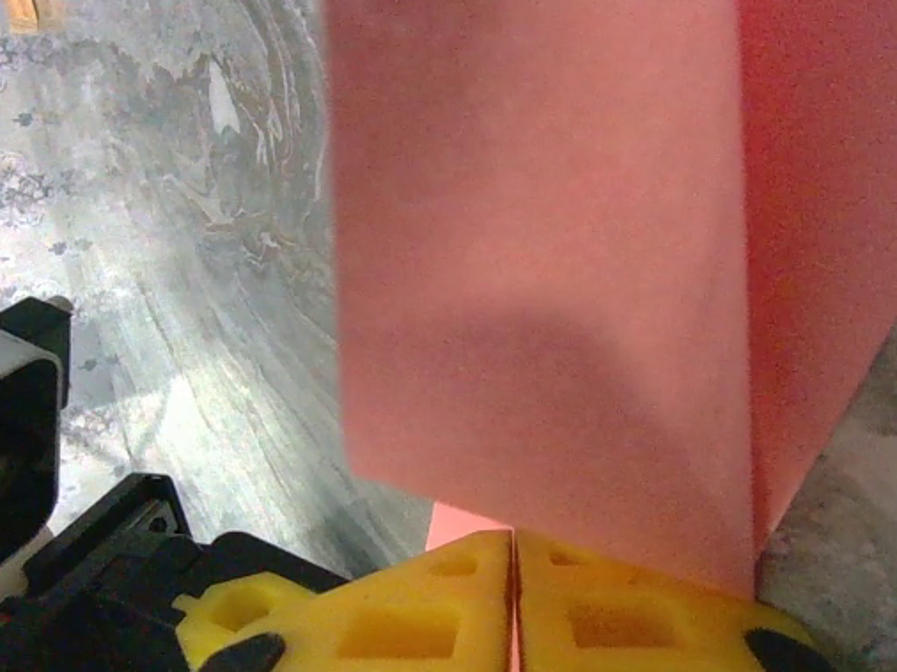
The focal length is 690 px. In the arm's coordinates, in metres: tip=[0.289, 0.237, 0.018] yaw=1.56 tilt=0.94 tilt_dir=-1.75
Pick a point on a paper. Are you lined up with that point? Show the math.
Paper: pixel (543, 210)
Spot straight below the gripper: (551, 541)
Gap right in the image ≈ 0.000 m
Gap up in the image ≈ 0.047 m
Image right, in the arm's axes = (cos(yaw), sin(yaw)) = (cos(1.56), sin(1.56)) = (0.011, 1.000)
Image up, in the arm's axes = (-sin(yaw), cos(yaw)) = (-1.000, 0.011)
Move = gap right × image right + gap up × image up = 0.000 × (0.011, 1.000) + 0.047 × (-1.000, 0.011) = (-0.047, 0.001) m
Target = tip + move = (0.289, 0.237) + (-0.047, 0.001) = (0.242, 0.238) m
Distance to move = √((-0.047)² + 0.001²) = 0.047 m
Lined up (within 0.02 m)? 0.047 ≥ 0.02, so no
